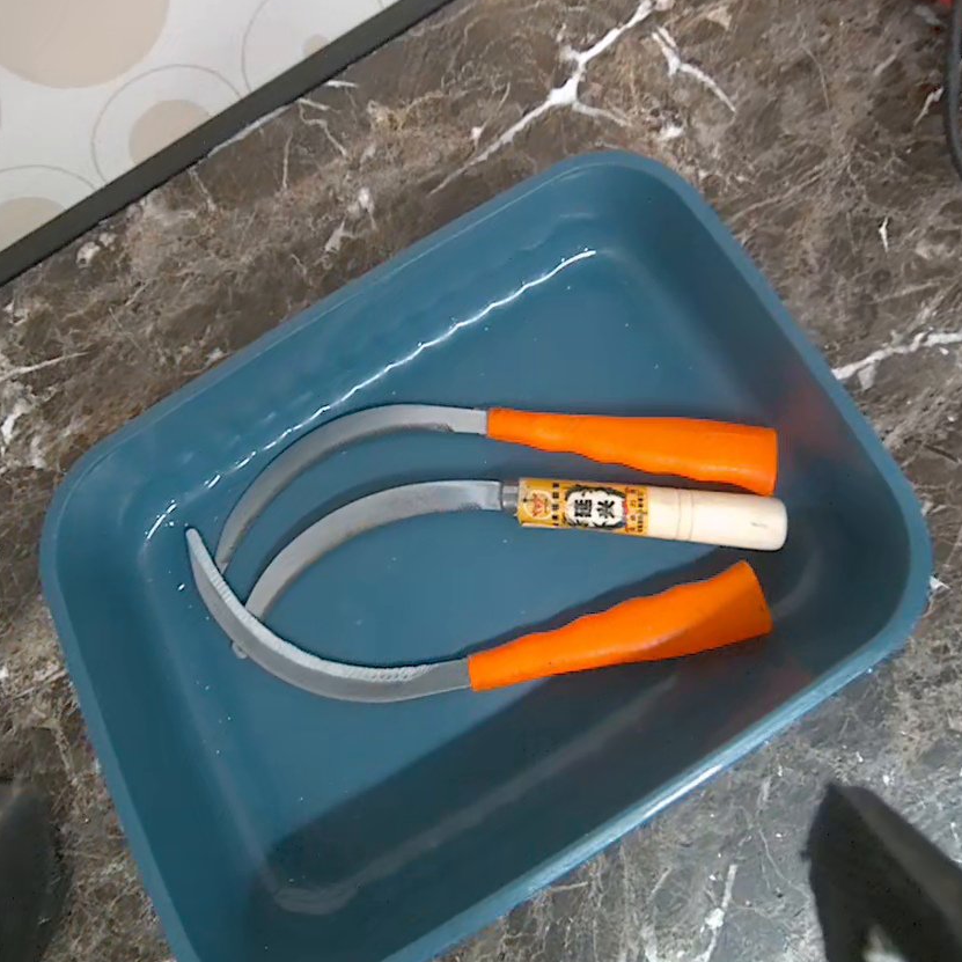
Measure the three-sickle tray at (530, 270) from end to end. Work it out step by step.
Actual size ≈ 35.2 cm
Opposite edges: (113, 800), (814, 347)
Size in pixels = √((814 - 113)² + (800 - 347)²) = 835 px
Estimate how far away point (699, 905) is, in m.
0.356
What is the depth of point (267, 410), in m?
0.420
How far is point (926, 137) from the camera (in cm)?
43.6
